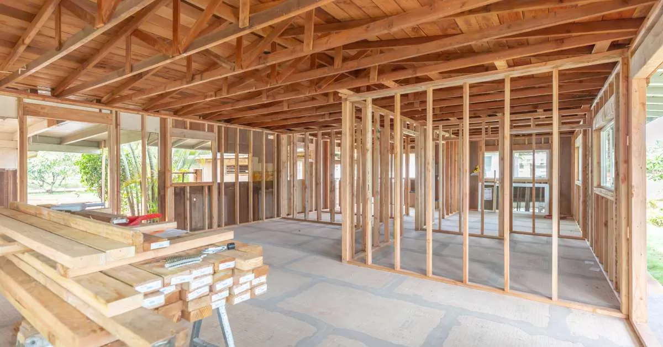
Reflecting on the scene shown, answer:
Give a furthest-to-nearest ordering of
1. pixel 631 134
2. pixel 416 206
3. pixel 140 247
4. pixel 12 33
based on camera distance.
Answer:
pixel 416 206, pixel 12 33, pixel 631 134, pixel 140 247

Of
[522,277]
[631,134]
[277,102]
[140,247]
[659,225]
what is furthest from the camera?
[659,225]

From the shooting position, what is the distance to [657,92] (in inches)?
189

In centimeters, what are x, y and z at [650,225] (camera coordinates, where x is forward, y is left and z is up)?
(1072, -1034, -168)

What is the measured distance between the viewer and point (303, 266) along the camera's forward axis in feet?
15.4

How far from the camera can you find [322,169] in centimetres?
1178

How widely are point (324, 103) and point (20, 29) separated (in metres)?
3.80

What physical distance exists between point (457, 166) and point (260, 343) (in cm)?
873

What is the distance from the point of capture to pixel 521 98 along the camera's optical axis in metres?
5.63

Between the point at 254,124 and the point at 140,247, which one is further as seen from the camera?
the point at 254,124

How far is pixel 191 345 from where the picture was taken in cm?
234

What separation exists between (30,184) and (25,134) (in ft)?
8.38

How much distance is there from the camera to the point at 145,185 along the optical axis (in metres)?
6.55

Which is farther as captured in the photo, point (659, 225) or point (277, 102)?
point (659, 225)

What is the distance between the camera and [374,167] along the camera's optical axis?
600 centimetres

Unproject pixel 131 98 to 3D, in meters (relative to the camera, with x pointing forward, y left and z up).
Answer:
(5.26, 3.18, 1.20)

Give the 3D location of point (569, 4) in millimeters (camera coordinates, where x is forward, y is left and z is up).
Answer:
(2396, -1730, 1225)

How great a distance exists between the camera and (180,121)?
282 inches

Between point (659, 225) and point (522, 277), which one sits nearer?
point (522, 277)

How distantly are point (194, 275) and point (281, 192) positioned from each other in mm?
7948

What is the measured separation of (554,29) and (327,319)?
131 inches

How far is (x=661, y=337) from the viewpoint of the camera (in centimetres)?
270

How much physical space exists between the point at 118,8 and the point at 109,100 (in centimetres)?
395
